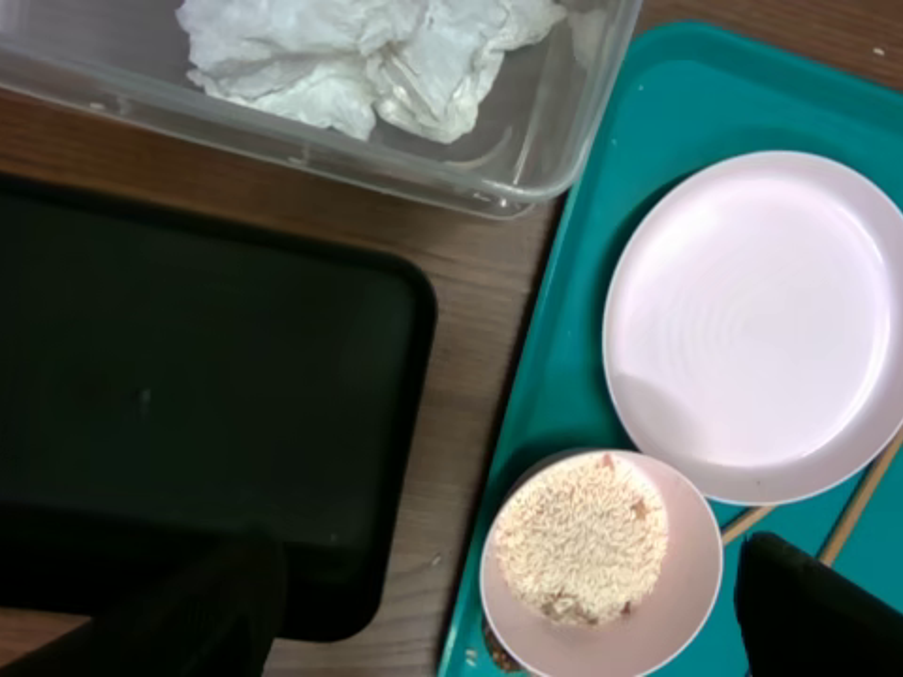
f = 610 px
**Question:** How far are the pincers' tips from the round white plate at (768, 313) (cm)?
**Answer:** 28

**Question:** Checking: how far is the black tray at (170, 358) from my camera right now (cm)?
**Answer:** 30

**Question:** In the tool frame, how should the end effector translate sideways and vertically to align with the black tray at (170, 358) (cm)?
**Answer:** left 17; down 7

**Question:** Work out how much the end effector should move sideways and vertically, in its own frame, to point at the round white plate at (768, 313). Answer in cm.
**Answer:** right 14; down 6

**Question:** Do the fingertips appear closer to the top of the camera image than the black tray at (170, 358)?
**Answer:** no

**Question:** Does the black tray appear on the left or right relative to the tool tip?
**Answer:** left

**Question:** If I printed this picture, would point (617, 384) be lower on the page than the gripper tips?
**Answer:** no

